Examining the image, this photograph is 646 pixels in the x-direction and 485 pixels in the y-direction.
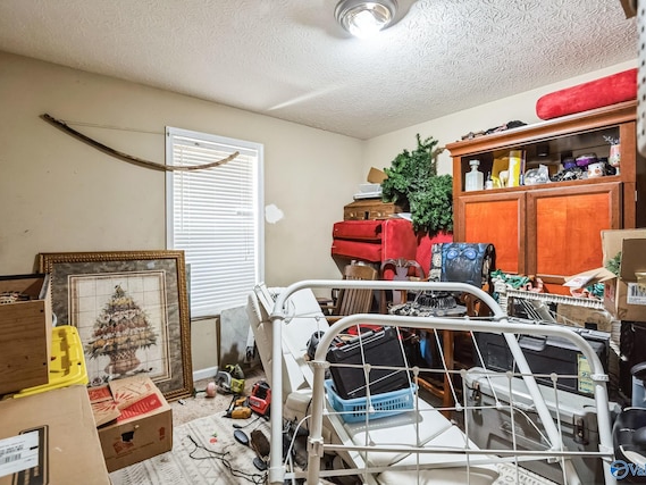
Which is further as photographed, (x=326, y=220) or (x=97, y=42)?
(x=326, y=220)

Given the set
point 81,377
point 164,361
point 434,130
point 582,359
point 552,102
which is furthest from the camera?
point 434,130

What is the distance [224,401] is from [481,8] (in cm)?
307

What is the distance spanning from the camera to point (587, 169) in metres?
2.09

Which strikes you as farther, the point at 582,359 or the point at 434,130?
the point at 434,130

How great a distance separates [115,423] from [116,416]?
0.05 meters

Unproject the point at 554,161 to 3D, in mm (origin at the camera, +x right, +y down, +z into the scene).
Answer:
(1726, -600, 2435)

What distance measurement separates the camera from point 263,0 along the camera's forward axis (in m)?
1.59

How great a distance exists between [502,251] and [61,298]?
318 centimetres

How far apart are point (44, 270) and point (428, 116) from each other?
347 cm

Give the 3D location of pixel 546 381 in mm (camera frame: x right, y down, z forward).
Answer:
(1243, 772, 1813)

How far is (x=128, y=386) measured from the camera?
6.88ft

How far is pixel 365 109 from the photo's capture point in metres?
3.05

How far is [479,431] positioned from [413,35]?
2.34 metres

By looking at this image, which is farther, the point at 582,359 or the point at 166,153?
the point at 166,153

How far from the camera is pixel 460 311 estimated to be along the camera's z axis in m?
2.26

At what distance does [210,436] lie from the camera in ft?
6.87

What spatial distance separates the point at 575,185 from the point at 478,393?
1.43 meters

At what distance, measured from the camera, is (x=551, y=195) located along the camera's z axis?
2152 mm

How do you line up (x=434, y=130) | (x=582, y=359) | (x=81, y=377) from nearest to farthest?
(x=81, y=377) → (x=582, y=359) → (x=434, y=130)

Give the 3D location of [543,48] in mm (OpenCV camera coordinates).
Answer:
(1376, -1214, 2040)

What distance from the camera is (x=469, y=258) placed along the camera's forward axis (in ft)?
8.01

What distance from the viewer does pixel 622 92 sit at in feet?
6.04
